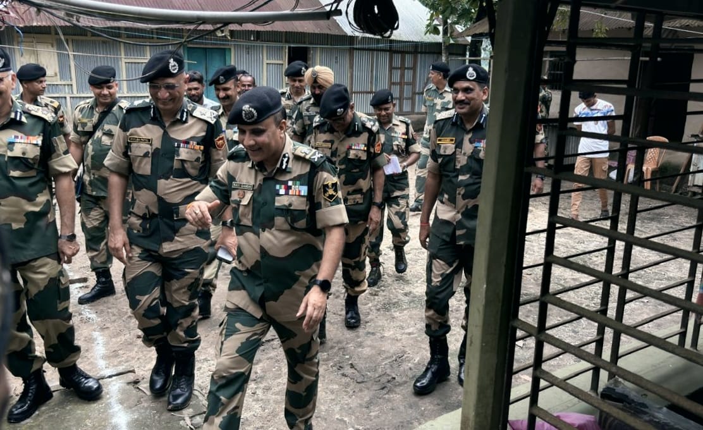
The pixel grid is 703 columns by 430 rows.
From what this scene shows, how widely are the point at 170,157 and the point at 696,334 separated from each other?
10.2 ft

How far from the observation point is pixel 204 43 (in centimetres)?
1318

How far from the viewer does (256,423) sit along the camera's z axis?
380 centimetres

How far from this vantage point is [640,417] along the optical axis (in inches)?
91.1

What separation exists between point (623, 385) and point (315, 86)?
3820mm

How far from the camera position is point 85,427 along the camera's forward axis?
145 inches

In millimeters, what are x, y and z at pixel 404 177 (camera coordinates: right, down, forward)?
(561, -395, 6527)

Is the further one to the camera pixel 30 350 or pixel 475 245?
pixel 30 350

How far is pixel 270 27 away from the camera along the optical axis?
45.1 ft

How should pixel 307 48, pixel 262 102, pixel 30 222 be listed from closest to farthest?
pixel 262 102
pixel 30 222
pixel 307 48

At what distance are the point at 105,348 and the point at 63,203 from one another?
1.47m

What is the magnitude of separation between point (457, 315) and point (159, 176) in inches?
115

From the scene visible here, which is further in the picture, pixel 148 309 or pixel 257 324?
pixel 148 309

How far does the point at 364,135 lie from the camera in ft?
16.5

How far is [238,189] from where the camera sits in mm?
3240

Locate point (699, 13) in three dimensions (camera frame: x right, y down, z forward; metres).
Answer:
(1.52, -0.88, 2.71)

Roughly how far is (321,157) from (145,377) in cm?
219

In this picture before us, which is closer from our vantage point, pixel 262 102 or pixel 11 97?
pixel 262 102

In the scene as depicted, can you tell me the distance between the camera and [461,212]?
4.02 meters

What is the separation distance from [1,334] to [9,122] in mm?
3490

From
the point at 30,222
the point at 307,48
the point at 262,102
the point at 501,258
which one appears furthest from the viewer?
the point at 307,48

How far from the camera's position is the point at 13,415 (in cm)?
374

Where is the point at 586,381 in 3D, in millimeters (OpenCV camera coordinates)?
(1105, 784, 2926)
